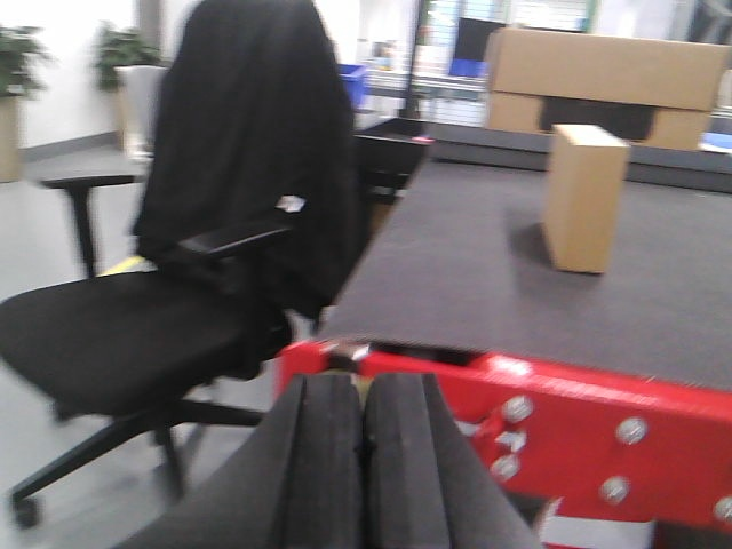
Query: From the camera, how far is the wider cardboard box located at 605,79?
Result: Approximately 115.4 cm
Query: Determine the distance from the spot at pixel 484,410 to the dark coat located at 235,149.
Result: Approximately 100.0 cm
Query: The dark coat located at 235,149 is how far from the camera?
Result: Approximately 127.8 cm
Query: Roughly how far is the spot at pixel 464,339 from the wider cardboard box located at 605,79 in the actual scene?
Result: Approximately 89.5 cm
Query: Any idea how far the spot at pixel 92,458 is from the spot at pixel 48,416?
Result: Approximately 58.1 cm
Query: Checking: how far is the spot at pixel 484,410 from my camera right now?
Result: Approximately 40.8 cm
Query: Which one is more in the foreground, the spot at pixel 48,416 or the spot at pixel 92,458?
Result: The spot at pixel 92,458
